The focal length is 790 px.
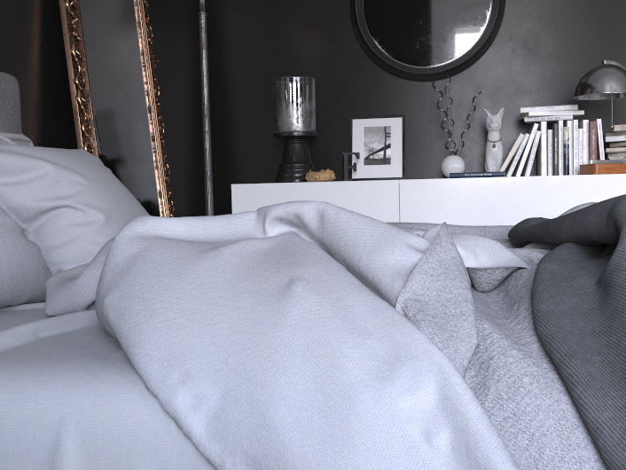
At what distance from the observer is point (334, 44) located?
15.9 feet

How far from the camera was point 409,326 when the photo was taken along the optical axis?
1056 mm

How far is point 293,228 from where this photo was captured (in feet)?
4.86

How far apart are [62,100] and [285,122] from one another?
55.9 inches

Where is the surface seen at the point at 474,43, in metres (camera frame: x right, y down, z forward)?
(0.96, -1.14, 4.67)

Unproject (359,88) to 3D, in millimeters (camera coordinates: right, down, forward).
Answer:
(287, -902, 4846)

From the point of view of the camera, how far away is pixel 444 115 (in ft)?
15.6

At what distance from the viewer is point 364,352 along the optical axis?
1.04 meters

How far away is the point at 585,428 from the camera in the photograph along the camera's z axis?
0.92 meters

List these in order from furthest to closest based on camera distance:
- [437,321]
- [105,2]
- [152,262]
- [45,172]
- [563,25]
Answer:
1. [563,25]
2. [105,2]
3. [45,172]
4. [152,262]
5. [437,321]

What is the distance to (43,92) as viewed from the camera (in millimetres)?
3444

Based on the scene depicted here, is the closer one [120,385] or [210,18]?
[120,385]

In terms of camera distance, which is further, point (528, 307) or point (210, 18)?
point (210, 18)

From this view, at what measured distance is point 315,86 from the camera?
4.89 metres

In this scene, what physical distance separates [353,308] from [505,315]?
251mm

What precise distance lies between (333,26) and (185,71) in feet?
3.24

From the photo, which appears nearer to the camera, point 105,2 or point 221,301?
point 221,301

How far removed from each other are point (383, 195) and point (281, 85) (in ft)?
3.20

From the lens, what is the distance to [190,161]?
200 inches

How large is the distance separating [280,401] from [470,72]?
13.2 ft

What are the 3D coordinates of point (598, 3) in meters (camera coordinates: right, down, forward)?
(1.66, -1.34, 4.56)

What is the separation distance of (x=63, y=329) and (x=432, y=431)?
82 centimetres

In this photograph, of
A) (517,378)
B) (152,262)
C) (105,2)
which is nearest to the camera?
(517,378)
